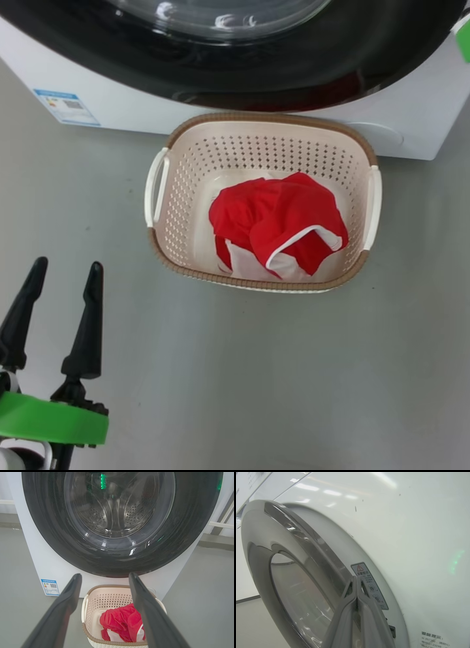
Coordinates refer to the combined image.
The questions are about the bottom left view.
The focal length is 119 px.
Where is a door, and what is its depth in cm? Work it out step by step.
Pixel: (193, 533)
Edge pixels: (35, 524), (205, 524)
Apparent span = 205 - 35 = 170 px
Real span ≈ 47.7 cm
Depth = focal length * real span / apparent span = 119 * 47.7 / 170 = 33.4 cm
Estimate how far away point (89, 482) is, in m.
0.333
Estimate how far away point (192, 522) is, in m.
0.330
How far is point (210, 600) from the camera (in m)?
0.742
